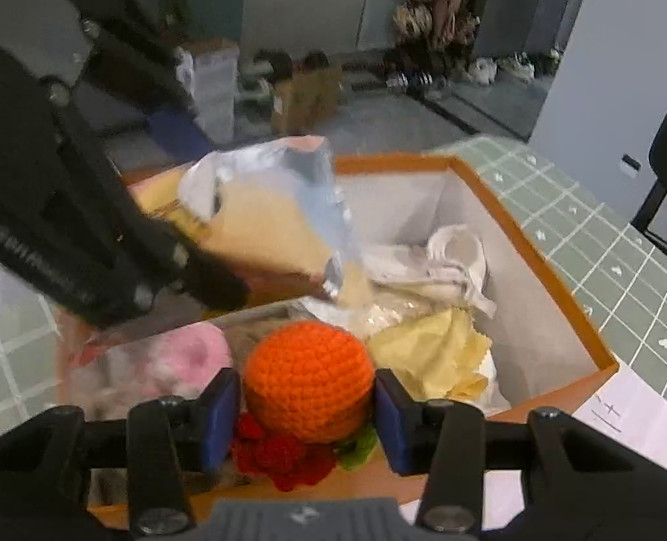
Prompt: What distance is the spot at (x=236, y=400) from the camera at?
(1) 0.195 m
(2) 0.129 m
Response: 2

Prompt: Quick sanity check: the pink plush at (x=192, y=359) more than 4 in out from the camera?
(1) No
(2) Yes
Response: 2

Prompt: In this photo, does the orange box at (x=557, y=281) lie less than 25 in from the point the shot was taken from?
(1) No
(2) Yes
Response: 2

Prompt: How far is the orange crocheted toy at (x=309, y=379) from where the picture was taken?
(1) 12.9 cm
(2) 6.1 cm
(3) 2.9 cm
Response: 1

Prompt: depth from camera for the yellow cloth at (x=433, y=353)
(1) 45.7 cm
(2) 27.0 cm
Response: 2

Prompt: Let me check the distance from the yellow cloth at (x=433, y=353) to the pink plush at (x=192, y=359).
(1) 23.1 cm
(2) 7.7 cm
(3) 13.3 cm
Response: 3

